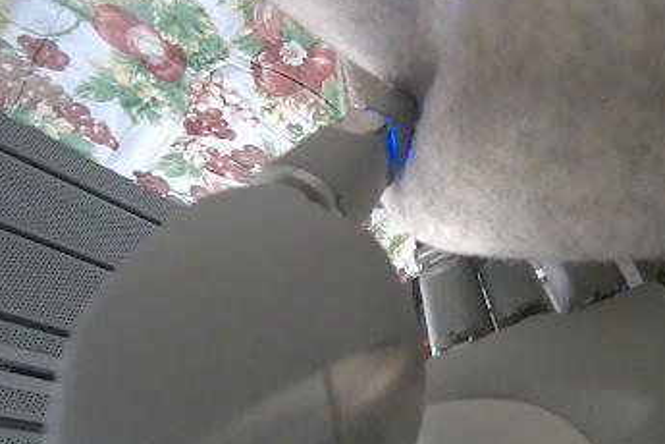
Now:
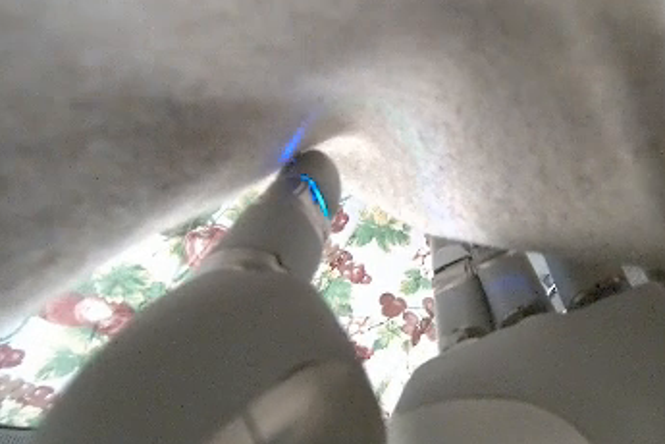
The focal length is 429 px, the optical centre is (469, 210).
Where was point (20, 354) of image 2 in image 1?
[65, 59]
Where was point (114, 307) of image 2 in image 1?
[167, 47]
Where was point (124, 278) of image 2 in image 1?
[184, 18]
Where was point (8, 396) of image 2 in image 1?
[45, 100]
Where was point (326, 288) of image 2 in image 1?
hidden
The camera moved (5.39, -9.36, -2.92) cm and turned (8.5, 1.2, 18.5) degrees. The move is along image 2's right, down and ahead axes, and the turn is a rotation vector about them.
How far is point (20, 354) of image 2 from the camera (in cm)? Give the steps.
In image 1: (65, 59)
Lens distortion: small, but non-square pixels can throw off triangulation
Depth by eye ~ 54.4 cm
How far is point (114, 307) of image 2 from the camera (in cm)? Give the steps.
In image 1: (167, 47)
Lens distortion: small, but non-square pixels can throw off triangulation
Depth by eye ~ 56.2 cm
